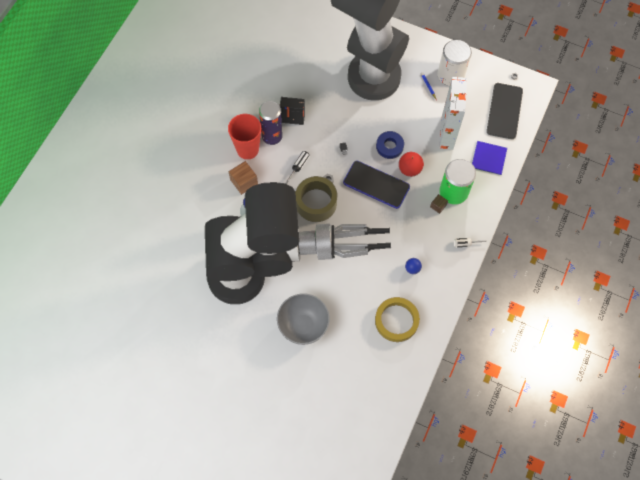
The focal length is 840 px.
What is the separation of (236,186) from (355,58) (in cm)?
47.5

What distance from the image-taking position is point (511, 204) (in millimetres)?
3089

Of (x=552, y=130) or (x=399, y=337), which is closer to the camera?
(x=399, y=337)

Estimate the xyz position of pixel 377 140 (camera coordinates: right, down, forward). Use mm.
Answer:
(146, -253, 2150)

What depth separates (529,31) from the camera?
3.381 meters

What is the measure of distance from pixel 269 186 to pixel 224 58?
704 mm

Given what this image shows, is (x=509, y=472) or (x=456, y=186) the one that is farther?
(x=509, y=472)

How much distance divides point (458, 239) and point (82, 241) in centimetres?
91.4

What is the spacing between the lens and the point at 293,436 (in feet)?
6.180

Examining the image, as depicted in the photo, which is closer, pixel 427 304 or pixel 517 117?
pixel 427 304

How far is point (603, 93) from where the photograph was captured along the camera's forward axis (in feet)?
10.736

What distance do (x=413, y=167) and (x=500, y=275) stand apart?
1.032 metres

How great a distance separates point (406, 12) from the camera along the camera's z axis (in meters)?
3.413

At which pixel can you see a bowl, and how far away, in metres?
(303, 319), 1.983 metres

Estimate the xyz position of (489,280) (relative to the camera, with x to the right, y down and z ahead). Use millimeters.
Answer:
(597, 143, 2975)

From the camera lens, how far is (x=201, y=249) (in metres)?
2.054

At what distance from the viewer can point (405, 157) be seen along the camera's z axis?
209.2 centimetres

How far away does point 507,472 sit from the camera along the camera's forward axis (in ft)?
8.938
